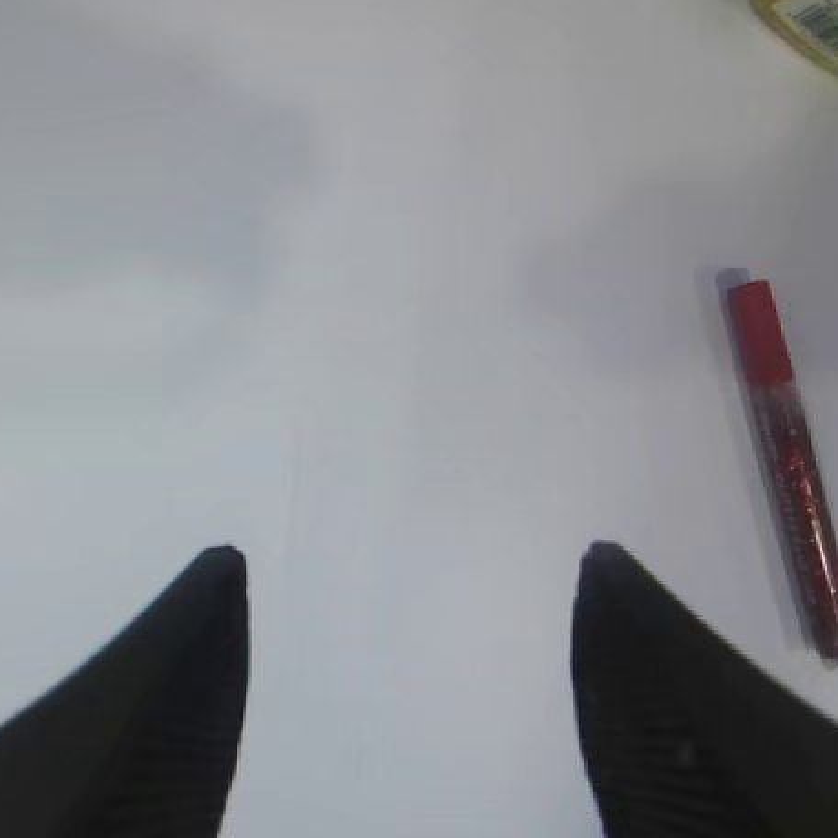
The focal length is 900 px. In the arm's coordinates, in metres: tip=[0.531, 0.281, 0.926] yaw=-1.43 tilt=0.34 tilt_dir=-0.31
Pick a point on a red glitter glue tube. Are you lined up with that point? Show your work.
Red glitter glue tube: pixel (787, 450)
Spot straight below the gripper: (328, 439)
Error right in the picture ≈ 0.143 m
Error up in the picture ≈ -0.003 m
Picture right, in the arm's axes = (cos(yaw), sin(yaw)) = (cos(-1.43), sin(-1.43)) = (0.140, -0.990)
Picture up, in the arm's axes = (-sin(yaw), cos(yaw)) = (0.990, 0.140)
Move = error right · picture right + error up · picture up = 0.143 · (0.140, -0.990) + (-0.003) · (0.990, 0.140) = (0.017, -0.142) m
Target = tip + move = (0.531, 0.281) + (0.017, -0.142) = (0.548, 0.139) m
Length of the move = √(0.017² + (-0.142)²) = 0.143 m
Lined up (within 0.02 m)? 0.143 ≥ 0.02, so no
